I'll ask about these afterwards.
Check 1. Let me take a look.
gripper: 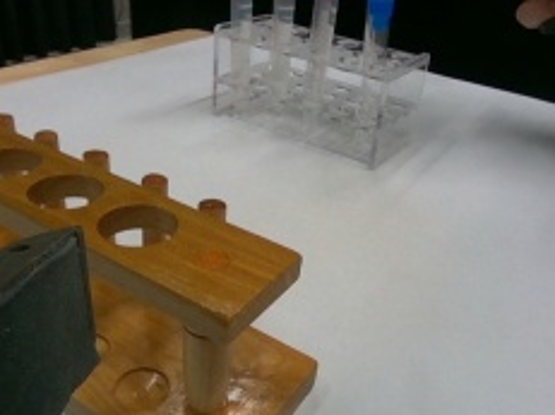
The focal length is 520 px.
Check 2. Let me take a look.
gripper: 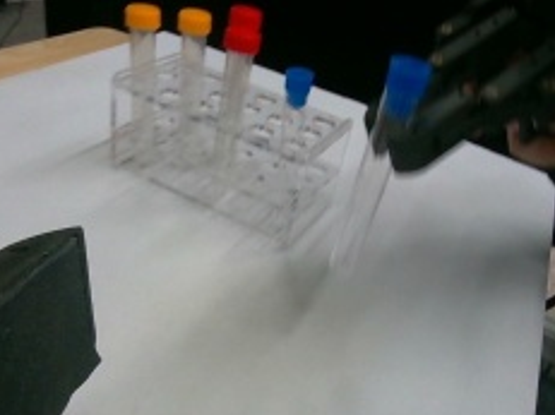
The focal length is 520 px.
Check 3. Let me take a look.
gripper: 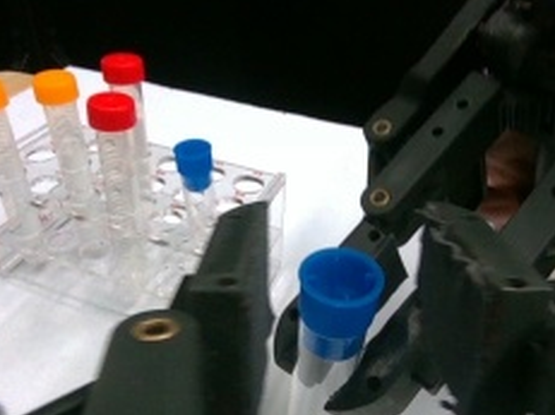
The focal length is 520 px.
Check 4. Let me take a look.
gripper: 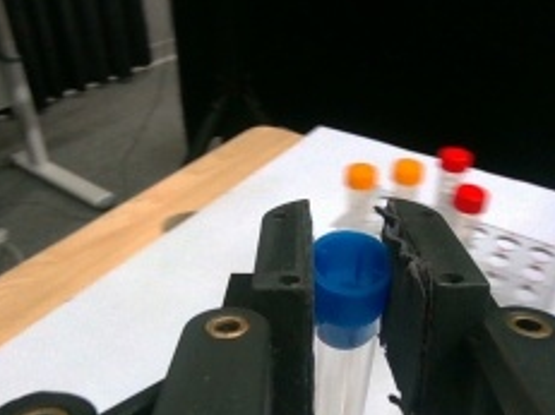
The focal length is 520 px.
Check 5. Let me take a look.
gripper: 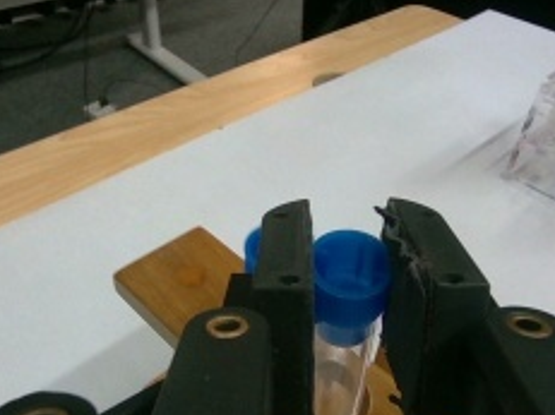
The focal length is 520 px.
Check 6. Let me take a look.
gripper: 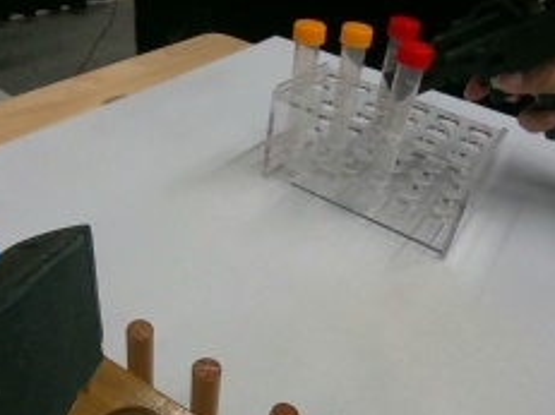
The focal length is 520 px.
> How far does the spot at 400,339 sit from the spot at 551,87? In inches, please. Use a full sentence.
A string stretched from the spot at 551,87 to the spot at 400,339 would measure 8.1 inches.
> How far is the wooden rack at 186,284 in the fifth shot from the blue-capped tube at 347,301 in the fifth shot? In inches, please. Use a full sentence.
The 3D distance between the wooden rack at 186,284 in the fifth shot and the blue-capped tube at 347,301 in the fifth shot comes to 3.4 inches.
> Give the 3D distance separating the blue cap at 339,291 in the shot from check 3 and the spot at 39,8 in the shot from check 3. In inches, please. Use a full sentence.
A string stretched from the blue cap at 339,291 in the shot from check 3 to the spot at 39,8 in the shot from check 3 would measure 58.9 inches.
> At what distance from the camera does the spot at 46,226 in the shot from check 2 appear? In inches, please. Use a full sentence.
The distance between the lens and the spot at 46,226 in the shot from check 2 is 13.3 inches.
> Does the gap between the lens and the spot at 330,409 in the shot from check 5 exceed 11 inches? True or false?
False
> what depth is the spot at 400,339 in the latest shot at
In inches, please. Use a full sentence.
By my estimate, the spot at 400,339 in the latest shot is 11.6 inches from the camera.
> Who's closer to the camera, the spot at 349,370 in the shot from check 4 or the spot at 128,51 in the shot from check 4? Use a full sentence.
The spot at 349,370 in the shot from check 4 and the spot at 128,51 in the shot from check 4 differ in depth, and the closer of them is the spot at 349,370 in the shot from check 4.
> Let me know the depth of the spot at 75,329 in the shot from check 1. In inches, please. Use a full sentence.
The range from the camera to the spot at 75,329 in the shot from check 1 is 3.2 inches.
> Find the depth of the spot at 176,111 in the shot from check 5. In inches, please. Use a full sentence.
From where the picture was taken, the spot at 176,111 in the shot from check 5 is about 17.4 inches away.
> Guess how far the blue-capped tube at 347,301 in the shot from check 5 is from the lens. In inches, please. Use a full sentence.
Measured from the camera, the blue-capped tube at 347,301 in the shot from check 5 is 3.5 inches away.
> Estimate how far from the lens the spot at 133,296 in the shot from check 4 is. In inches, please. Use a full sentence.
The distance from the camera to the spot at 133,296 in the shot from check 4 is 16.7 inches.
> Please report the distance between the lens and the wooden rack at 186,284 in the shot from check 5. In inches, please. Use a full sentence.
The wooden rack at 186,284 in the shot from check 5 has a depth from the camera of 6.4 inches.
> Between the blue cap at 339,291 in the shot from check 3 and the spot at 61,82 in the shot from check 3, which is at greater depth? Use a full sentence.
Given the blue cap at 339,291 in the shot from check 3 and the spot at 61,82 in the shot from check 3, the farther one from the lens is the spot at 61,82 in the shot from check 3.
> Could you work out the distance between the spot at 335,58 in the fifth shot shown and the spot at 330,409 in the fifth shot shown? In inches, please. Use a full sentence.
The spot at 330,409 in the fifth shot shown lies at a distance from the spot at 335,58 in the fifth shot shown of about 18.2 inches.
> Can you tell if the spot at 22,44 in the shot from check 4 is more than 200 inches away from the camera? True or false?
False
